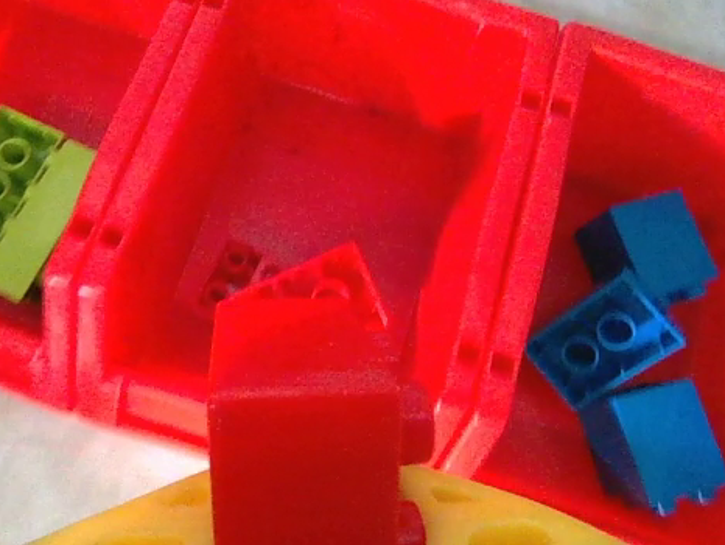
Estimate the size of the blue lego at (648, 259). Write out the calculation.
True size ≈ 4.2 cm
Opposite edges: (623, 205), (669, 304)
Size in pixels = √((669 − 623)² + (304 − 205)²) = 109 px
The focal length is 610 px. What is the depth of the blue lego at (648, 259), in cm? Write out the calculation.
Distance from the camera = focal length × true size ÷ size in pixels = 610 × 4.2 ÷ 109 = 23.5 cm
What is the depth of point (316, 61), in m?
0.260
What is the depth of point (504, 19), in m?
0.211
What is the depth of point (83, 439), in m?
0.244
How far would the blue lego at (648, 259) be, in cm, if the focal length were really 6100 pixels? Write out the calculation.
Distance from the camera = focal length × true size ÷ size in pixels = 6100 × 4.2 ÷ 109 = 235.0 cm
